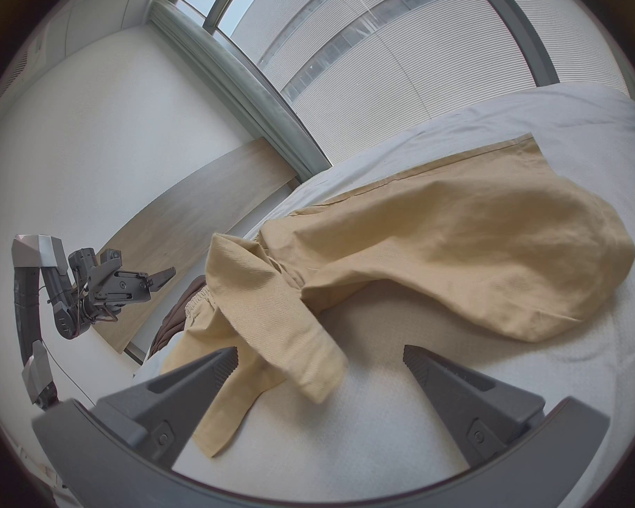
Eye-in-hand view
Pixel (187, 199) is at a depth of 81 cm.
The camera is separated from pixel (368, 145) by 100 cm.
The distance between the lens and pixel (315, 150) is 110 cm.
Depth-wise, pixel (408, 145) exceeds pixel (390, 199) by 29 cm.
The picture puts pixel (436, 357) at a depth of 6 cm.
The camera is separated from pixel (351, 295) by 14 cm.
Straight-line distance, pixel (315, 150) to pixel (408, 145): 83 cm.
